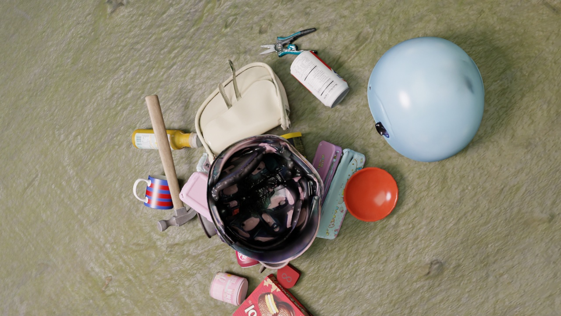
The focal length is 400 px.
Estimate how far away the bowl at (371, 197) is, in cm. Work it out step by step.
Opposite edges: (343, 193), (398, 193)
Physical size ≈ 12.3 cm
Apparent size = 398 − 343 = 55 px
Depth = focal length × physical size / apparent size = 400 × 12.3 / 55 = 89.5 cm
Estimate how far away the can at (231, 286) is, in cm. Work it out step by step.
Opposite edges: (211, 282), (247, 293)
Physical size ≈ 9.2 cm
Apparent size = √((247 − 211)² + (293 − 282)²) = 38 px
Depth = focal length × physical size / apparent size = 400 × 9.2 / 38 = 96.8 cm
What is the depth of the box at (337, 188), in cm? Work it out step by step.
Opposite edges: (355, 151), (322, 238)
Physical size ≈ 21.6 cm
Apparent size = √((355 − 322)² + (238 − 151)²) = 93 px
Depth = focal length × physical size / apparent size = 400 × 21.6 / 93 = 92.9 cm
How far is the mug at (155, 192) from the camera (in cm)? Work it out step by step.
Opposite edges: (133, 192), (170, 192)
Physical size ≈ 9.6 cm
Apparent size = 170 − 133 = 37 px
Depth = focal length × physical size / apparent size = 400 × 9.6 / 37 = 103.8 cm
